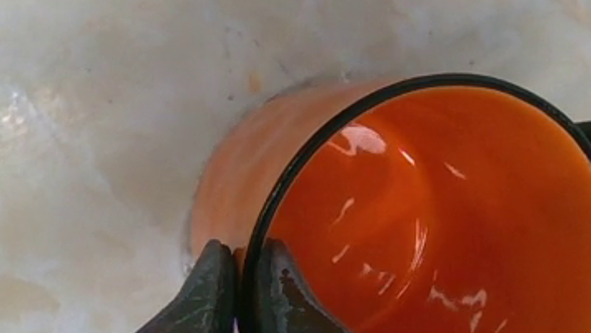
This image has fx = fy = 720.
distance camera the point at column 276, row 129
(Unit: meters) 0.176 meters.
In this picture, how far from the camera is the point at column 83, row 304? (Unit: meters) 0.226 meters.
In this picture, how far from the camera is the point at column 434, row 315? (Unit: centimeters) 20.9 centimeters.
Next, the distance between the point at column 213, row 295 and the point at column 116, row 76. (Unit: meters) 0.128 meters.
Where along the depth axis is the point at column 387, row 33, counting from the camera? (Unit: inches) 9.4 inches.
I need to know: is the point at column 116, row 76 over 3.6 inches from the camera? Yes.
